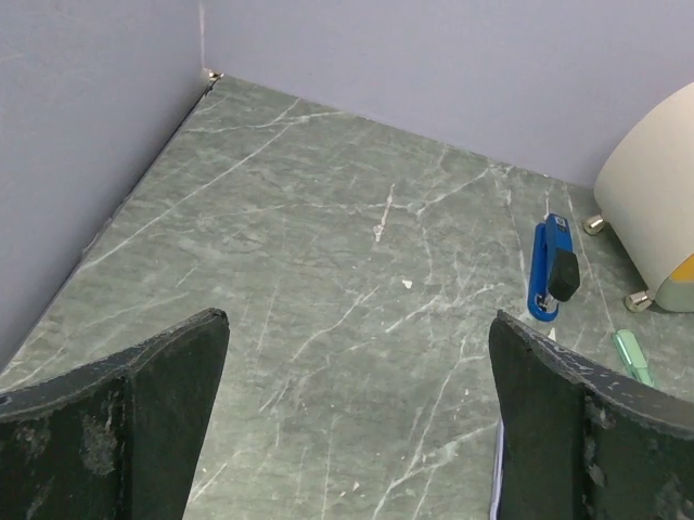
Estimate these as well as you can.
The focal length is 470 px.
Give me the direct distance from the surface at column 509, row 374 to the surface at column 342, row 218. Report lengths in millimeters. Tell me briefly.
Around 459 mm, point to point.
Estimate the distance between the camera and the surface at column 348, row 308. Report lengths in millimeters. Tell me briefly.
499 mm or so.
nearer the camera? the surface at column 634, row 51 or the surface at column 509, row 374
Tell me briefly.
The surface at column 509, row 374, I think.
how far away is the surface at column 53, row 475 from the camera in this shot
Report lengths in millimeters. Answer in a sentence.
Its depth is about 71 mm.
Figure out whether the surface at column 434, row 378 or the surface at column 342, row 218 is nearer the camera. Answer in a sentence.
That's the surface at column 434, row 378.
